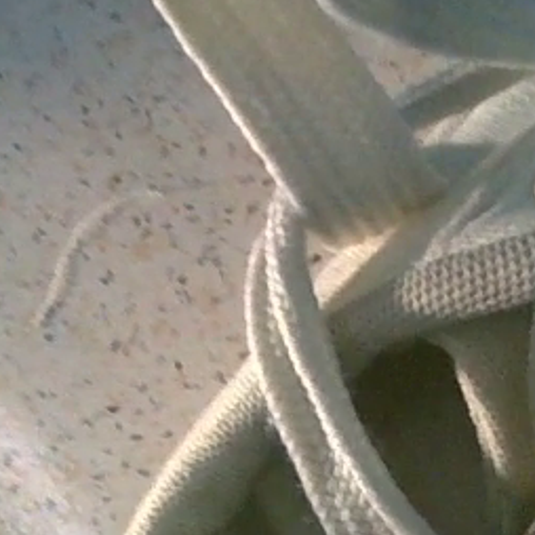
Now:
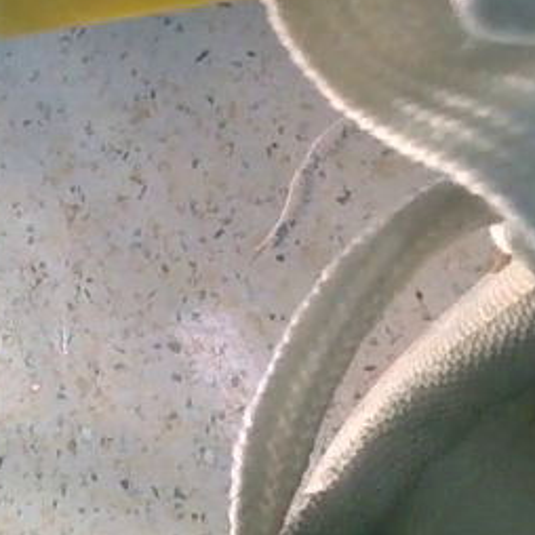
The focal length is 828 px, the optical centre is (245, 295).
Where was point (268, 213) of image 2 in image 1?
[36, 296]
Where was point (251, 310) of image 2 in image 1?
[21, 390]
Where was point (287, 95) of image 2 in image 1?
[52, 185]
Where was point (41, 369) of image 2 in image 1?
out of view
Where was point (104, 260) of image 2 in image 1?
out of view
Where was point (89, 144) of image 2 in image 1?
out of view
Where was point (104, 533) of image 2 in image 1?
out of view
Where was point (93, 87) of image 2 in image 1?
out of view
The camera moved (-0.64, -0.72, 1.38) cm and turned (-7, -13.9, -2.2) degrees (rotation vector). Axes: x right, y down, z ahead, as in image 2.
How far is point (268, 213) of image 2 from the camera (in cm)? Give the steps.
Same point in image 1: (36, 296)
Lens distortion: small
Without the rotation = (36, 296) rotated by (7, 13.9, 2.2) degrees = (243, 191)
Disparity in x = 243 − 268 = -25 px
Pixels from centre = 243 − 245 = -2 px
Depth = (focal length × move right − pixels from centre × move ahead) ÷ disparity = (828 × (-0.64) − (-2) × 1.38) ÷ (-25) = (-529.92 − (-2.76)) ÷ (-25) = -527.16 ÷ (-25) = 21.1 cm
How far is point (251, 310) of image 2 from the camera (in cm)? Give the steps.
Same point in image 1: (21, 390)
Lens distortion: small
Without the rotation = (21, 390) rotated by (7, 13.9, 2.2) degrees = (227, 282)
Disparity in y = 282 − 310 = -28 px
Pixels from centre = 282 − 295 = -13 px
Depth = (focal length × move down − pixels from centre × move ahead) ÷ disparity = (828 × (-0.72) − (-13) × 1.38) ÷ (-28) = (-596.16 − (-17.94)) ÷ (-28) = -578.22 ÷ (-28) = 20.7 cm
